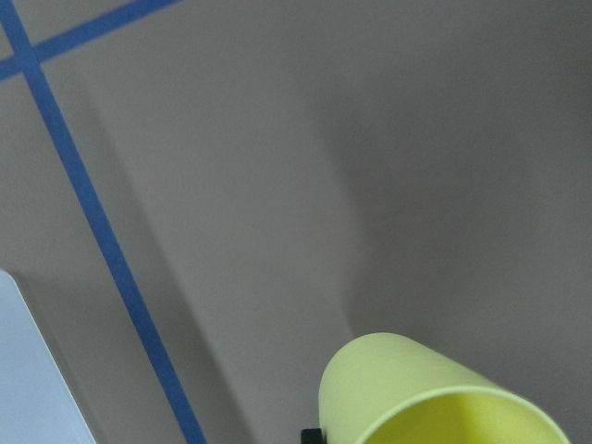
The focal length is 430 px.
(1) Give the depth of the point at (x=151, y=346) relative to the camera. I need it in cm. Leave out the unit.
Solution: 23.3
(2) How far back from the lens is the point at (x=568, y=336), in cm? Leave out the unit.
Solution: 23.8
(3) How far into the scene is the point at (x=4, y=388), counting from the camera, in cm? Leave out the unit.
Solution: 23.1
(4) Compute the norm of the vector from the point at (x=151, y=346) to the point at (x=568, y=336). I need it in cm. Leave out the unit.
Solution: 23.0
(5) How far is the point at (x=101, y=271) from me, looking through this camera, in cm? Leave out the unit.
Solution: 23.1
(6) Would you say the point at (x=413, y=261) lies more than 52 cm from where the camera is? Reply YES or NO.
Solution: NO.
